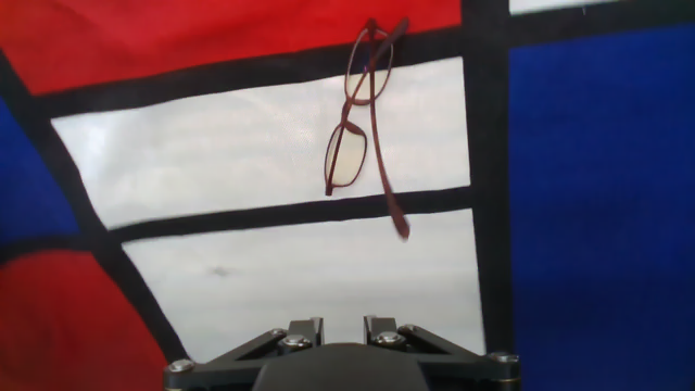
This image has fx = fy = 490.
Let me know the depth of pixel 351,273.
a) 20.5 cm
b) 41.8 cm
b)
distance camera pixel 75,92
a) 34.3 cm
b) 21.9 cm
a)
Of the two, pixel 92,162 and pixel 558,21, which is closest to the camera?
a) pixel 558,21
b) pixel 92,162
a)
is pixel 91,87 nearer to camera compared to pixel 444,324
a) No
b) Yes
b)
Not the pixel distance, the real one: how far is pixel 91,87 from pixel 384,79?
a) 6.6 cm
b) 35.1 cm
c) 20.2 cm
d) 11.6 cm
c)
